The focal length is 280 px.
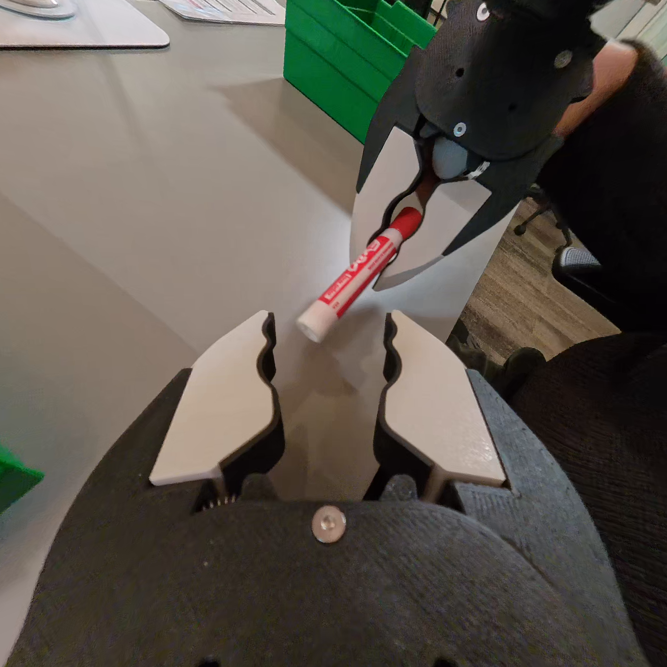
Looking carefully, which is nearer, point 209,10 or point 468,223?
point 468,223

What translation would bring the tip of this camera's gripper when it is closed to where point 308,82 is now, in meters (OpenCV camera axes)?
(-0.033, -0.335, 0.240)

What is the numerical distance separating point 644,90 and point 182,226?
32.0 cm

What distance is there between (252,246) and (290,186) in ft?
0.334

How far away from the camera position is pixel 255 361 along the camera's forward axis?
94 mm

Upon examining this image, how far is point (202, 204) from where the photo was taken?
0.786 ft

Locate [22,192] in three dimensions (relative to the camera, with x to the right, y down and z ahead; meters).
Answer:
(-0.212, -0.096, 0.191)

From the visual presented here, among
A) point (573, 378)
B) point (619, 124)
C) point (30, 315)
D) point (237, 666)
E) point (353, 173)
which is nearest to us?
point (237, 666)

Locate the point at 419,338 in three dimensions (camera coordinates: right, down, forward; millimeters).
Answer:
(33, 2, 107)

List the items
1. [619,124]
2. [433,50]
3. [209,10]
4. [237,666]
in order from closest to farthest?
[237,666], [433,50], [619,124], [209,10]

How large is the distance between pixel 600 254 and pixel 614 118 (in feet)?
0.388

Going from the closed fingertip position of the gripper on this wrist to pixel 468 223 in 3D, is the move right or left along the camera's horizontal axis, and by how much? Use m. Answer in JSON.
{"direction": "right", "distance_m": 0.079}

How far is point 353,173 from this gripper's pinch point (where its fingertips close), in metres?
0.275

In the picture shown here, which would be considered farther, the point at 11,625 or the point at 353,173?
the point at 353,173

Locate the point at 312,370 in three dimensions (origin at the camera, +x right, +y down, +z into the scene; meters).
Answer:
(-0.015, 0.026, 0.199)

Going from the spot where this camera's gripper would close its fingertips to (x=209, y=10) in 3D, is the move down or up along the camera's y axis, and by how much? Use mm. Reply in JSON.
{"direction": "up", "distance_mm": 484}

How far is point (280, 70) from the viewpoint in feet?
1.360

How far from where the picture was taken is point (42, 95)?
23.9 centimetres

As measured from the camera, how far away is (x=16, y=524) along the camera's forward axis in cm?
11.9

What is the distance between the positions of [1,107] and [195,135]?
0.138 metres

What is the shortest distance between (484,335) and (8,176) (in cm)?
153.4

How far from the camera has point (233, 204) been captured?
25.2 centimetres

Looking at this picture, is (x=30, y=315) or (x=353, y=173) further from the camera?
(x=353, y=173)

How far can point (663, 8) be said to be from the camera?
3389mm

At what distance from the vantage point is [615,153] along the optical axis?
19.6cm

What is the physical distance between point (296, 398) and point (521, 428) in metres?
0.136

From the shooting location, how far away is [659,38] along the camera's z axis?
3473mm
